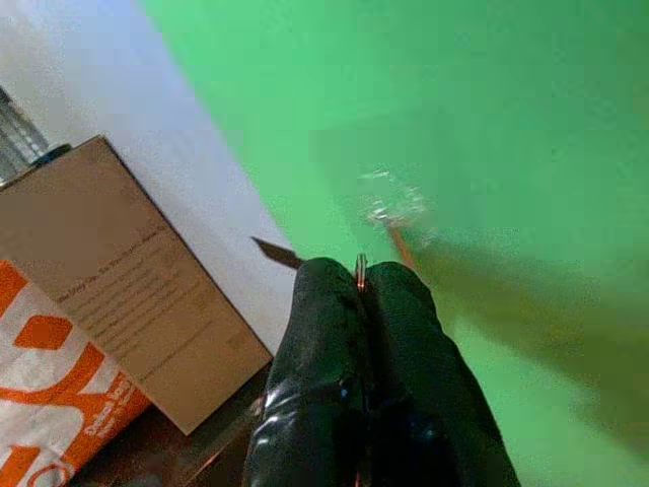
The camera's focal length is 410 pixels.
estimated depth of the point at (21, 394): 59 centimeters
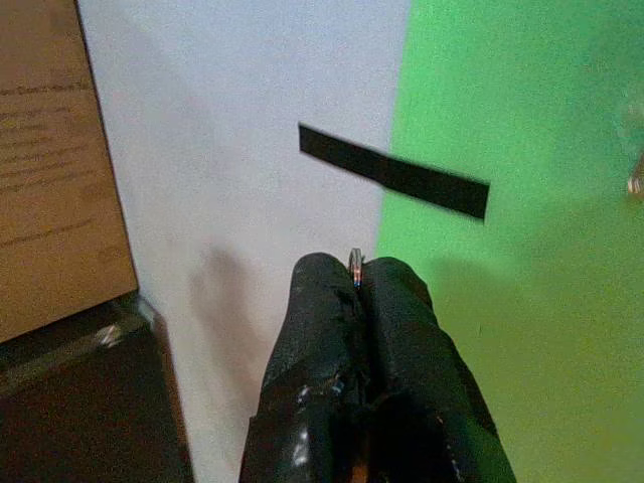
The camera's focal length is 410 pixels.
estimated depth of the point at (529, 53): 13 centimeters
